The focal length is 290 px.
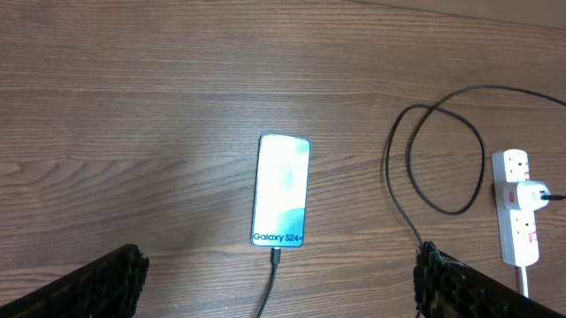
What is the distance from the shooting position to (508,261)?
0.514 m

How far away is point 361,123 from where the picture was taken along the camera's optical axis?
0.464 meters

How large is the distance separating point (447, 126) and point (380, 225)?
220 mm

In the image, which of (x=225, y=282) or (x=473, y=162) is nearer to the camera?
(x=225, y=282)

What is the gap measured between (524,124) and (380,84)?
33.2cm

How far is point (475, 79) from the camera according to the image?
0.537m

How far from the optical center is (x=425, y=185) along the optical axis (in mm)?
490

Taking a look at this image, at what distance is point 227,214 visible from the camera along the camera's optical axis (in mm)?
398

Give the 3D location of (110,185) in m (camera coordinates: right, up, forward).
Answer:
(-0.220, -0.032, 0.361)

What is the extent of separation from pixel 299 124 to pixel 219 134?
0.119m

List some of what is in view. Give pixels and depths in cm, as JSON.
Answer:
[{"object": "phone", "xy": [282, 191], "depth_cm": 41.2}]

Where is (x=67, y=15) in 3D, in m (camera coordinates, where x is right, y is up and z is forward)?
(-0.275, 0.183, 0.361)

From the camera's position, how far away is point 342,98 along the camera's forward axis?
1.503 feet

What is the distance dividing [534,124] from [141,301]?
2.484 feet

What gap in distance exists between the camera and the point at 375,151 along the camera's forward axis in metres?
0.468

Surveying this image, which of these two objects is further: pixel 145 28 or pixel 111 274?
pixel 145 28

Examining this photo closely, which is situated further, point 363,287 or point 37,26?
point 363,287

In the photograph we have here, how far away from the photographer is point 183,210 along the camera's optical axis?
0.383 meters
